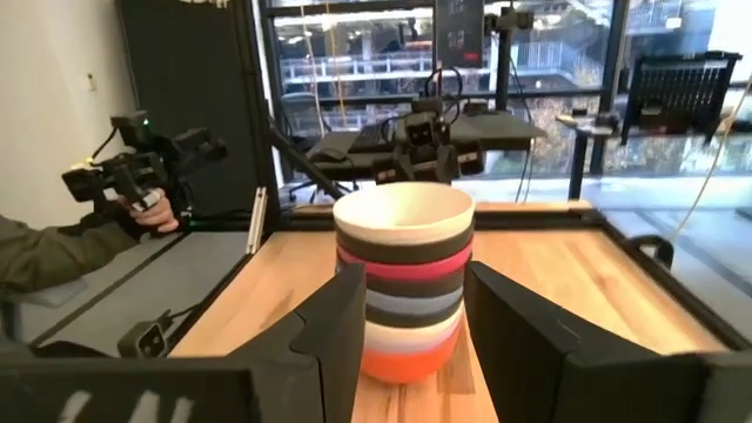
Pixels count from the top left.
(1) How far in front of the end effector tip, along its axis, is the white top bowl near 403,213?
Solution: 34.5 centimetres
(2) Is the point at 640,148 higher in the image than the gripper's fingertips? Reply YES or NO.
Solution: YES
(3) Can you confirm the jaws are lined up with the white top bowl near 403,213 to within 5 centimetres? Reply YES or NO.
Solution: NO
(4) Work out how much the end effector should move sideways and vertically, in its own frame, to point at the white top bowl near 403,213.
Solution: right by 1.3 centimetres; down by 11.1 centimetres
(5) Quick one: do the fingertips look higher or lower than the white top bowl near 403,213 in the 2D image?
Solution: lower
